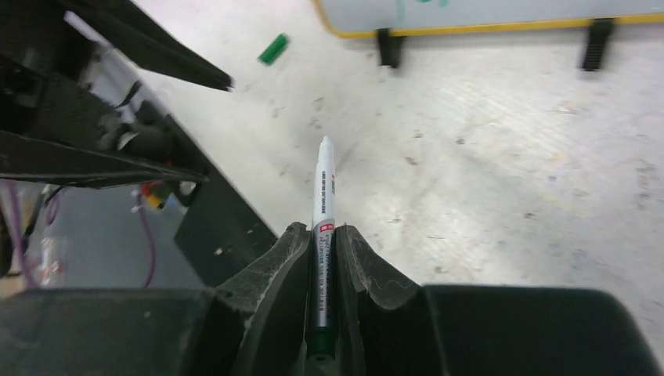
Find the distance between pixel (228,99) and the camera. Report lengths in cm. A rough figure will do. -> 44 cm
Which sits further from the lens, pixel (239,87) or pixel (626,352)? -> pixel (239,87)
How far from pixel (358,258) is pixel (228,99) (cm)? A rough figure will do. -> 40 cm
